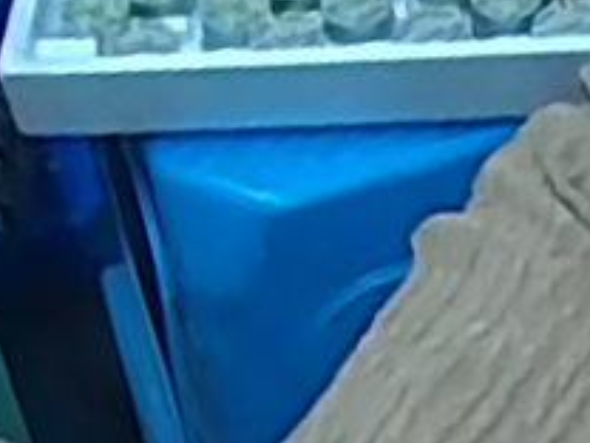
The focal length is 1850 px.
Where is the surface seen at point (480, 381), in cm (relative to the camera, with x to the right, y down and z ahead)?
(3.5, 3.0, 34.4)

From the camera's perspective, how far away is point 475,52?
787mm

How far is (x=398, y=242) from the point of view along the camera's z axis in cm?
85.1

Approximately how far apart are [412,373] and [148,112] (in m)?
0.49

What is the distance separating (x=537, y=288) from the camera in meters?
0.36

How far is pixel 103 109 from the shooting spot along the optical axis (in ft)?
2.67

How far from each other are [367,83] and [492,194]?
41.9 cm

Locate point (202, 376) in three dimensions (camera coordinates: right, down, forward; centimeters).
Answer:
(-4.2, 7.2, 87.1)

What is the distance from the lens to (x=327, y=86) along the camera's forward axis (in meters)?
0.80

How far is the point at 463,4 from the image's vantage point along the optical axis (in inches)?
32.20

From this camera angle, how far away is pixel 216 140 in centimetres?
81.9

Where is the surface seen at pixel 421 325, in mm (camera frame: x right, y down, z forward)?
(25, 20, 358)

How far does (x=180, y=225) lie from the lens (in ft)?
2.74

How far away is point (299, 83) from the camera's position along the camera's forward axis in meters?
0.80
